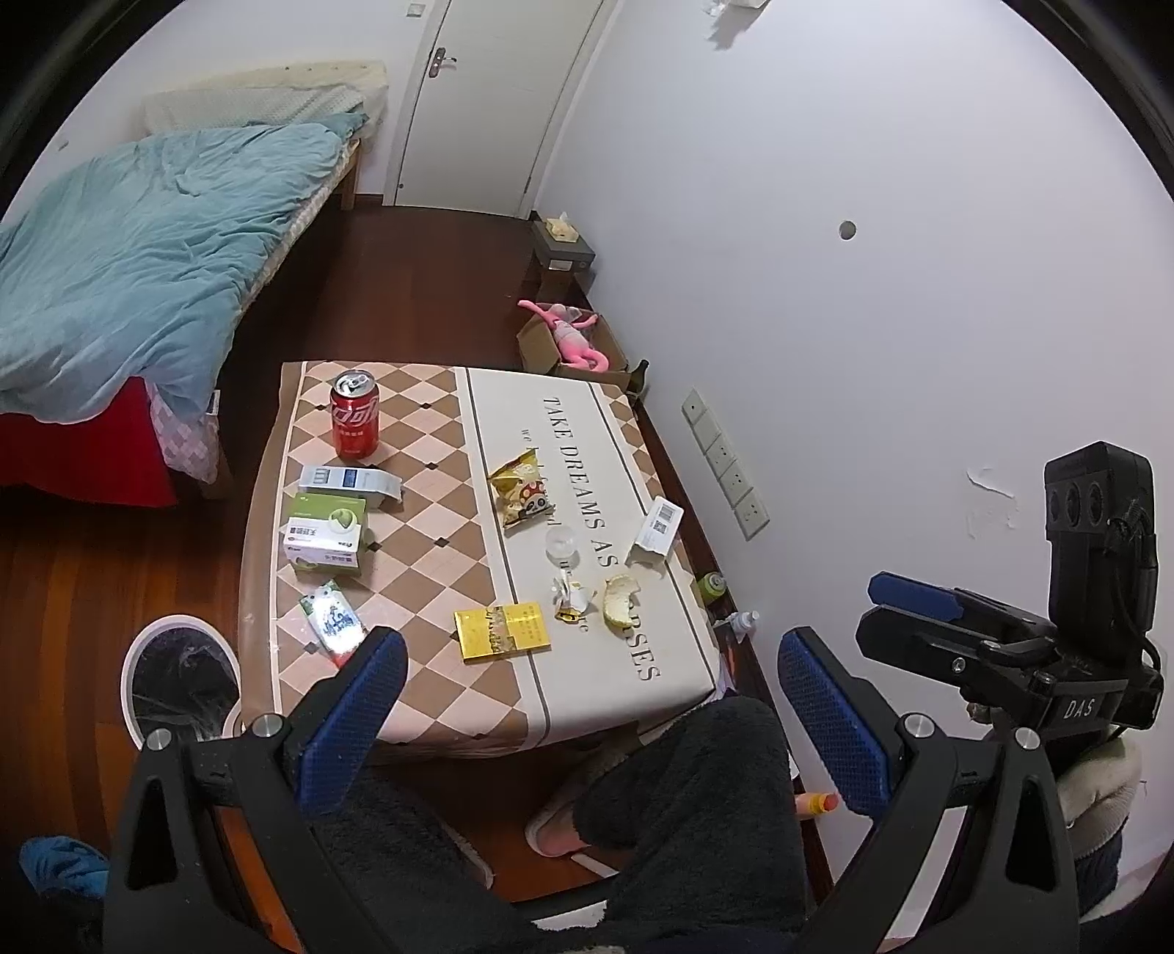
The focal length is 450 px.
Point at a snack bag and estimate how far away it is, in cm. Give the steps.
Position in the image: (522, 499)
Edges: (494, 496), (544, 481)
Size in pixels = √((544 - 494)² + (496 - 481)²) = 52 px
True size ≈ 7.2 cm
Depth = focal length · true size / size in pixels = 450 · 7.2 / 52 = 62.3 cm
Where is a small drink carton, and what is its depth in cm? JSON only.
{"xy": [332, 624], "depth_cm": 39.8}
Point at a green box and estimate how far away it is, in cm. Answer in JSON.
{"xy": [325, 532], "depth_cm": 42.1}
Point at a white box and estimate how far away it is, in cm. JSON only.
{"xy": [659, 523], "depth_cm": 65.6}
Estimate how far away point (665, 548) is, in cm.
65.2
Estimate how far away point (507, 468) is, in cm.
60.7
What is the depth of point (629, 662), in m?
0.564
